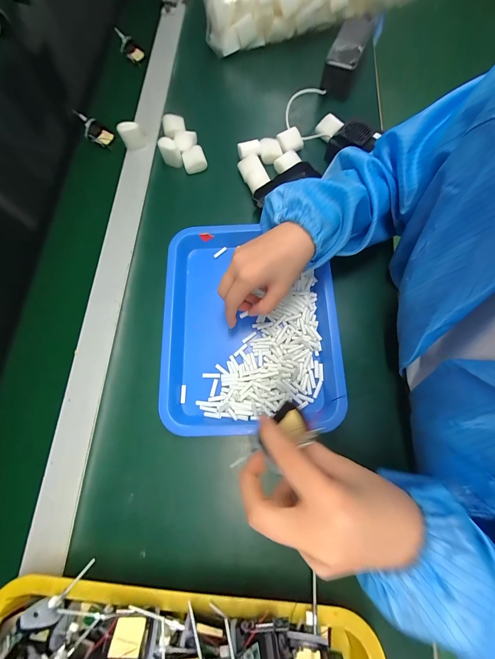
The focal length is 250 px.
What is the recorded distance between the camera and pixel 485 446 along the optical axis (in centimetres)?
18.4

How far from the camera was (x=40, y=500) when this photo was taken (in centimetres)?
29.8

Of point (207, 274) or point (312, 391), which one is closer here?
point (312, 391)

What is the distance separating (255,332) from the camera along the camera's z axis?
34.6cm

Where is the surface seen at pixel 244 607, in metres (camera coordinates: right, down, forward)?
(-0.003, 0.264, 0.241)

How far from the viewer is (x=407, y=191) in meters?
0.297

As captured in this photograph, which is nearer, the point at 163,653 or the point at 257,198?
the point at 163,653

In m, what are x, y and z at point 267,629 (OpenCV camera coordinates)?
(0.018, 0.260, 0.220)

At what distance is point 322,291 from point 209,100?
437 mm

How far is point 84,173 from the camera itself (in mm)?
521

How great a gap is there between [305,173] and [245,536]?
1.701 ft

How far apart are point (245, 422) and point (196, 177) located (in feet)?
1.353

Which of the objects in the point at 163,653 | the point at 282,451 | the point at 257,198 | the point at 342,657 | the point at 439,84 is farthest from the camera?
the point at 439,84

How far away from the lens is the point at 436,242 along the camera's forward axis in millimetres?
238

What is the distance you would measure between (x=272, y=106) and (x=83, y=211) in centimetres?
49.9

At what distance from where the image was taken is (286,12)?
0.466 m

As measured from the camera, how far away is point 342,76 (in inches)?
17.53

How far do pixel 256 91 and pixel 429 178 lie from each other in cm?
47.5

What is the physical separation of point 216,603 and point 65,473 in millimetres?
223

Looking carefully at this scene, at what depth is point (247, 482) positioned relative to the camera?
171 mm

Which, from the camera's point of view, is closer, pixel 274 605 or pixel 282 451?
pixel 282 451

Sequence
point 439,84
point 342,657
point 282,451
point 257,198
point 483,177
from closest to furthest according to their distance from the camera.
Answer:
point 282,451, point 483,177, point 342,657, point 257,198, point 439,84

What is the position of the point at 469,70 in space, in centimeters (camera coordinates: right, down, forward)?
(42.1, -49.2, 48.2)
